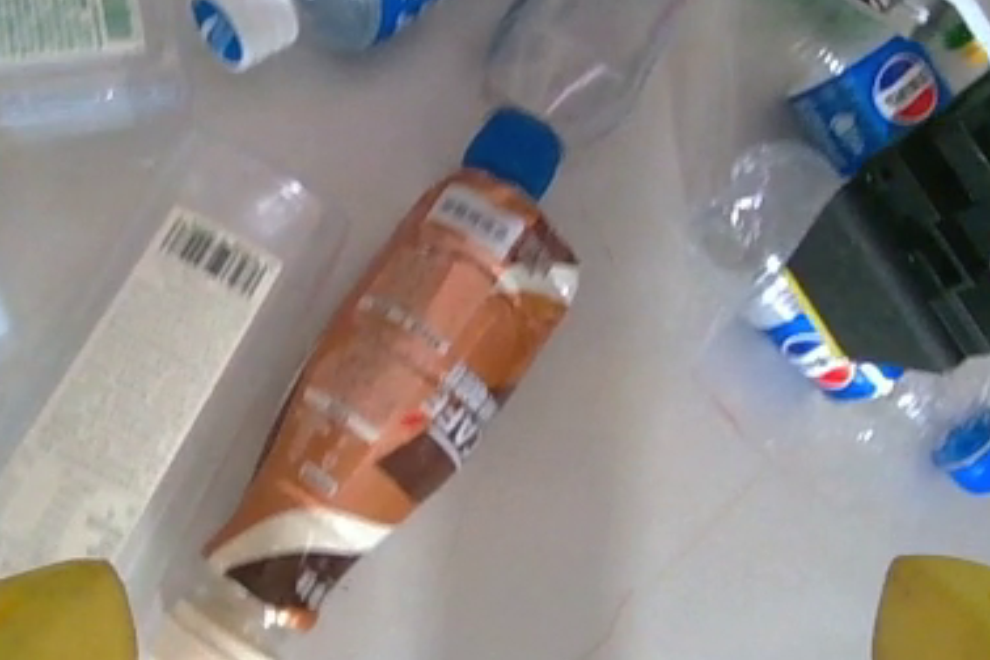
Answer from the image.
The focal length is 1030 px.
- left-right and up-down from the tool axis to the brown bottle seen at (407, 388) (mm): left: 24 / down: 90
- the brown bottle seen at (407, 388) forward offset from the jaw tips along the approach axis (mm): 167
